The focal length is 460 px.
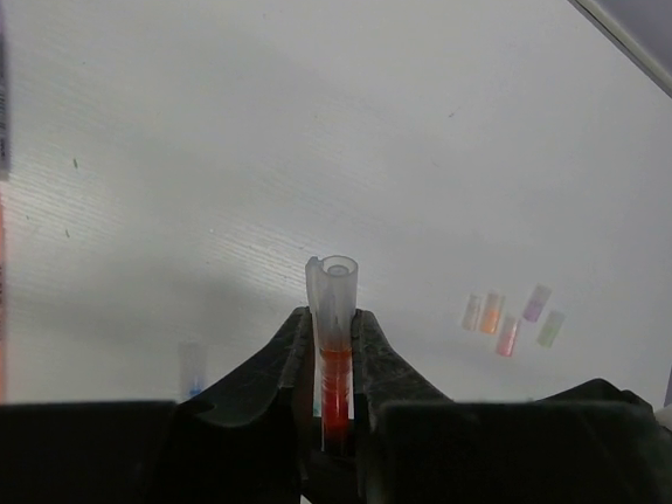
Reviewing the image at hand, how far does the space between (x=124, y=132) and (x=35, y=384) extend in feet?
0.536

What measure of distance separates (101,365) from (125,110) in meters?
0.163

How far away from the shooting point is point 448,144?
417mm

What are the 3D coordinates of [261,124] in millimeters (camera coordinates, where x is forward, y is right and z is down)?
(339, -54, -93)

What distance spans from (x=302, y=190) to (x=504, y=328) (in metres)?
0.248

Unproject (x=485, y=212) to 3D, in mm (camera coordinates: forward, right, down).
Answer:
(437, 144, -38)

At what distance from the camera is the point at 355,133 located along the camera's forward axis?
0.375 meters

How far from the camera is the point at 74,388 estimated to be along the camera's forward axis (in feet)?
0.932

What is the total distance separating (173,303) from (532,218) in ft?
1.168

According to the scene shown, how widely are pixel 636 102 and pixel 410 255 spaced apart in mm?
383

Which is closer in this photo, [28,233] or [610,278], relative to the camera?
[28,233]

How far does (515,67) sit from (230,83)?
291 millimetres

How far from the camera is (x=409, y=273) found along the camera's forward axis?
0.397 m

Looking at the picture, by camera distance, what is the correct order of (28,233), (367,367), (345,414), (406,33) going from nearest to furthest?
(367,367) → (345,414) → (28,233) → (406,33)

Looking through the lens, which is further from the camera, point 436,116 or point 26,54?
point 436,116

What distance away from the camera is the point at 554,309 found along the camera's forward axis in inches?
18.92

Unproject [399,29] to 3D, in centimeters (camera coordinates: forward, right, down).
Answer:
(39.4, 5.4, -18.9)

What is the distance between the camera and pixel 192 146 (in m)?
0.317

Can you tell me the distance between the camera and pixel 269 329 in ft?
1.117

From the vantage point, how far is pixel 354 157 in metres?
0.374

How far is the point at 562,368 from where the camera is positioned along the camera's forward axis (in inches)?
19.19

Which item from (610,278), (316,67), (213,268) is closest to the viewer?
(213,268)

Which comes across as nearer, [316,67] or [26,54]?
[26,54]
